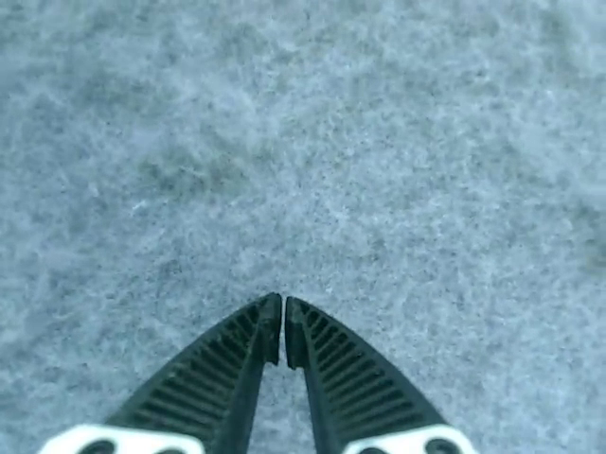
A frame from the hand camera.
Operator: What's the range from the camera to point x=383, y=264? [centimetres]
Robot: Maybe 13.6 cm.
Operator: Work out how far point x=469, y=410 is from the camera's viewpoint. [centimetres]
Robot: 12.9 cm, roughly.
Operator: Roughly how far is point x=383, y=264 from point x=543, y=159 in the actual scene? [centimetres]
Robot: About 6.2 cm.
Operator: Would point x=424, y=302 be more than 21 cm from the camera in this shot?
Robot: no
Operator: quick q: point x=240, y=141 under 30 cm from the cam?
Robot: yes
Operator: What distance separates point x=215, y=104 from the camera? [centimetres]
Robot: I'd estimate 14.5 cm.
